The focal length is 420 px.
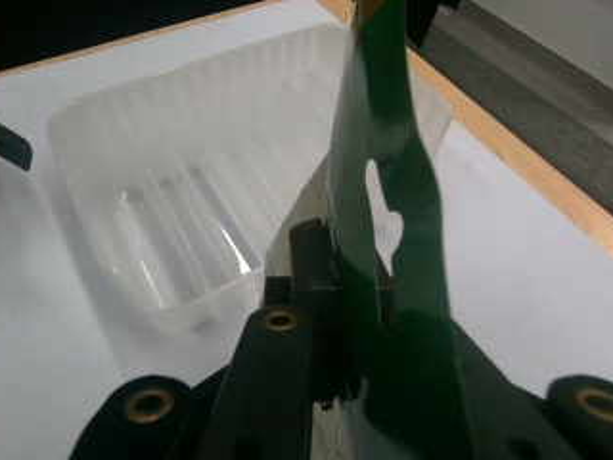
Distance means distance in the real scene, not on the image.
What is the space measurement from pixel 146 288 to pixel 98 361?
0.181ft

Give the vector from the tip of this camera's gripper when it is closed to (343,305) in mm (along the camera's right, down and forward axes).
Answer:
(3, 8, -31)

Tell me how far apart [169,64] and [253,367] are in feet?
1.43

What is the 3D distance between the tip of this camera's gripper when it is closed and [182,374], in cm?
18.8

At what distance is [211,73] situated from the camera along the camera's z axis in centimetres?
29.3

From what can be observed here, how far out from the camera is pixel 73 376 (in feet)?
0.83

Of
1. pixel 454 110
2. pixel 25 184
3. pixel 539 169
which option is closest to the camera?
pixel 25 184

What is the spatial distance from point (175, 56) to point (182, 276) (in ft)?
0.87

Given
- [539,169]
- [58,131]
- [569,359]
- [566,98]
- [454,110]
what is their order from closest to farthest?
[58,131] → [569,359] → [539,169] → [454,110] → [566,98]

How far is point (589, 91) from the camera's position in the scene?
1.52 meters

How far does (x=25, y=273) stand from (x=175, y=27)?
0.34 meters

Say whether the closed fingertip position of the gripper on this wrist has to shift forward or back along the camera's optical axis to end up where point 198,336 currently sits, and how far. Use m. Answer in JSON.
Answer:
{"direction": "forward", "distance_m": 0.160}

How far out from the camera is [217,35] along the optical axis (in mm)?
464

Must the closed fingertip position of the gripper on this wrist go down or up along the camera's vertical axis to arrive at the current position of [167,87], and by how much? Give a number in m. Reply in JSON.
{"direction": "up", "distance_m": 0.105}

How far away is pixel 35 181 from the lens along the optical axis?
326 mm

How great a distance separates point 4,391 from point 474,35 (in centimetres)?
192.7

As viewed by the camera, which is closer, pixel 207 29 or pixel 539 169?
pixel 539 169

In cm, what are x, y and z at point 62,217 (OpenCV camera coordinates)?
(-18.8, -1.0, 31.1)

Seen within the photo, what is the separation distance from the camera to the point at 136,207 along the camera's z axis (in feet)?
1.05

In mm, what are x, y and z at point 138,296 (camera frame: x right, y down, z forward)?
(-116, 46, 283)

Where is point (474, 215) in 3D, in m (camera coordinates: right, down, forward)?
(0.138, -0.012, 0.349)

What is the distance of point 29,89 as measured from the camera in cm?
38.7

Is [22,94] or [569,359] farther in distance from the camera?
[22,94]

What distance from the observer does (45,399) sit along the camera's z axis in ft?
0.80

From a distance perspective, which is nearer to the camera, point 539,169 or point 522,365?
point 522,365

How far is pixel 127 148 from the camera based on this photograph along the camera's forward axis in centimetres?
29.4

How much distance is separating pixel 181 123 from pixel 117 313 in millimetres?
143
